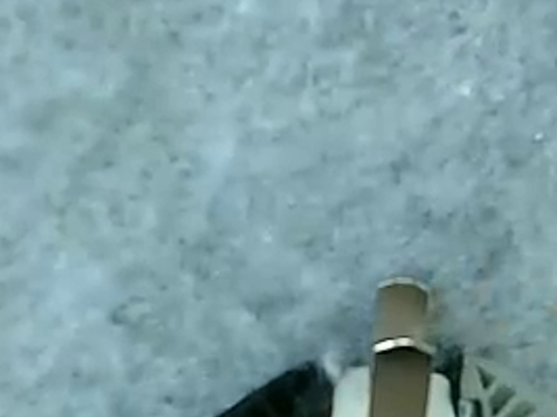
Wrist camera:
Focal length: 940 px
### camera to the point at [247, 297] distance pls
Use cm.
10.6 cm

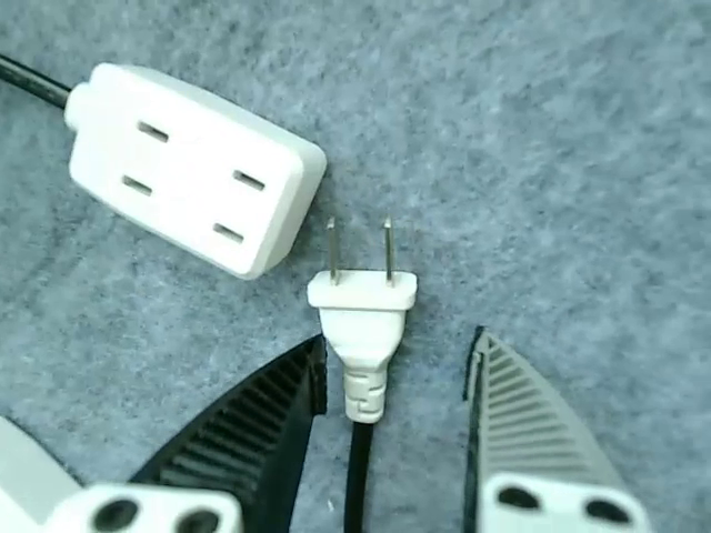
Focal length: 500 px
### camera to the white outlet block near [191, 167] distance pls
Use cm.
10.2 cm

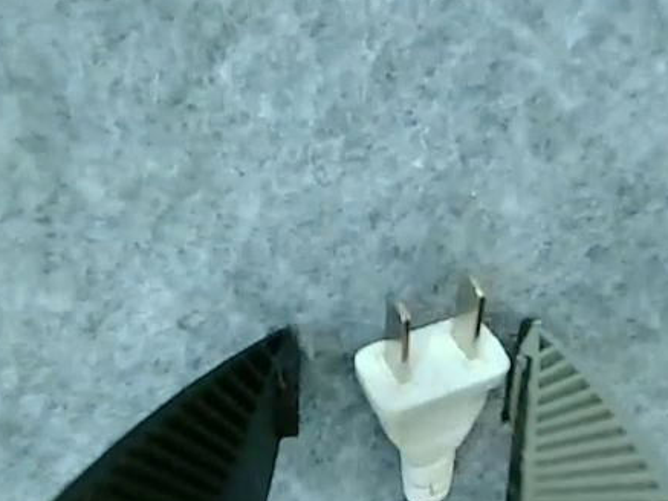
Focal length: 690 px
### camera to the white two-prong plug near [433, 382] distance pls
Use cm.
11.5 cm

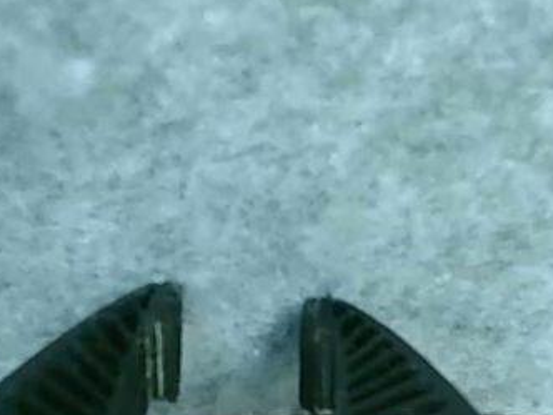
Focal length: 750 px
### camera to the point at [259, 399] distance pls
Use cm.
13.2 cm

